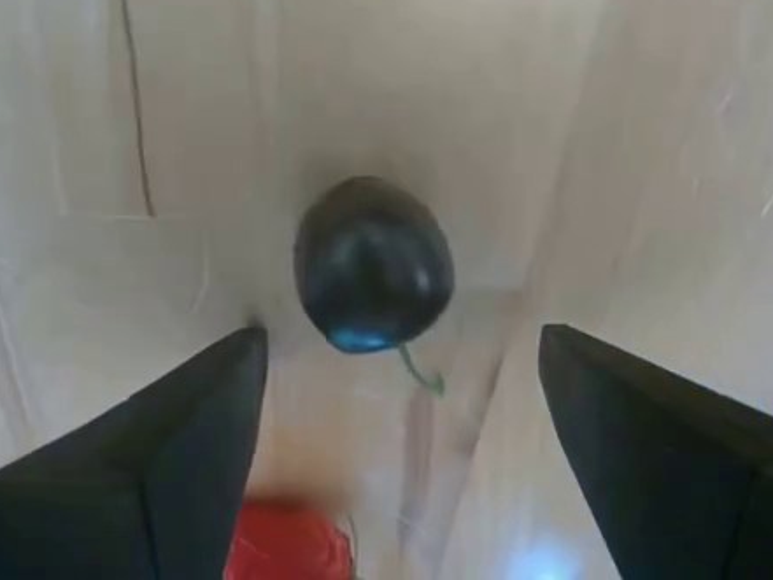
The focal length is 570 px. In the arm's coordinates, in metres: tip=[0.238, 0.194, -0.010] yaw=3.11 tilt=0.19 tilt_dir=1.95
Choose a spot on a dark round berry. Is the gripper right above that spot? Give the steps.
Dark round berry: at (375, 268)
Where the gripper would land: (402, 345)
Gap right in the picture ≈ -0.007 m
Gap up in the picture ≈ 0.027 m
Picture right, in the arm's axes = (cos(yaw), sin(yaw)) = (cos(3.11), sin(3.11)) = (-1.000, 0.032)
Picture up, in the arm's axes = (-sin(yaw), cos(yaw)) = (-0.032, -1.000)
Move = gap right × picture right + gap up × picture up = -0.007 × (-1.000, 0.032) + 0.027 × (-0.032, -1.000) = (0.006, -0.027) m
Goal = tip + move = (0.238, 0.194) + (0.006, -0.027) = (0.244, 0.167) m
Length of the move = √(0.006² + (-0.027)²) = 0.028 m
Lined up (within 0.02 m)? 0.028 ≥ 0.02, so no
